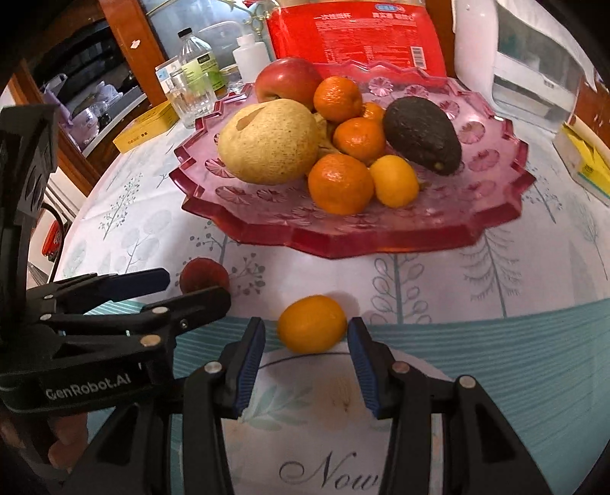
Suppose someone mistakenly exchanged the positions of the red apple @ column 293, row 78 and the dark avocado. Would the dark avocado end up on the left or right of the red apple from this camera's view? left
Which direction, right or left, must x grow across the image so that the dark avocado gets a smaller x than the red apple? left
